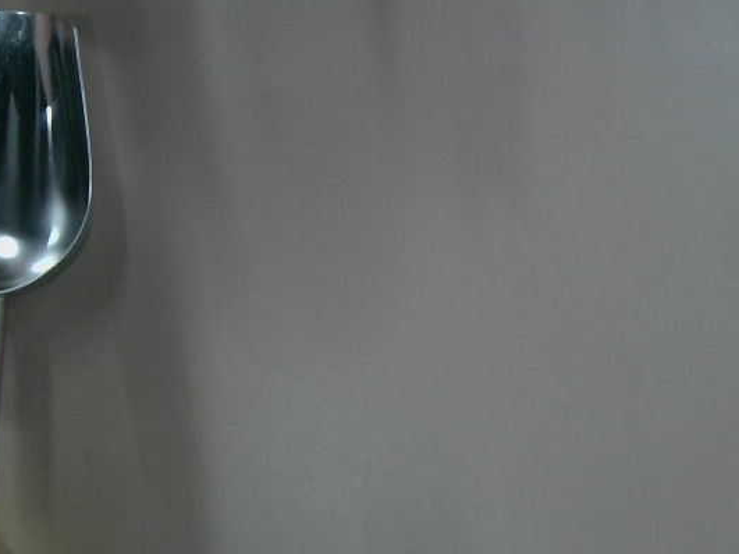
Question: How far away does the metal scoop at pixel (x=9, y=155) sit from the point where this was shot? Tell me briefly.
Answer: Roughly 0.319 m from the viewpoint.

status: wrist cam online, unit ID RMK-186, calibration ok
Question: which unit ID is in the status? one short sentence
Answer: The unit ID is RMK-186.

Question: In this picture, how far from the camera is the spot at pixel (x=515, y=48)? Tell me briefly.
Answer: Close to 0.352 m.

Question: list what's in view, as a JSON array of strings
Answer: ["metal scoop", "plain grey surface"]

Question: From the camera's point of view, is the spot at pixel (x=233, y=163) more than 0.2 m away? True or false?
Answer: true

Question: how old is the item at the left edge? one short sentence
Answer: I can't tell its age from a photo.

Question: Tell me how far into the scene the spot at pixel (x=238, y=88) sits, measured from the camera. Tell me briefly.
Answer: About 0.346 m.

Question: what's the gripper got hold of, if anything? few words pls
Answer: No grip visible in view

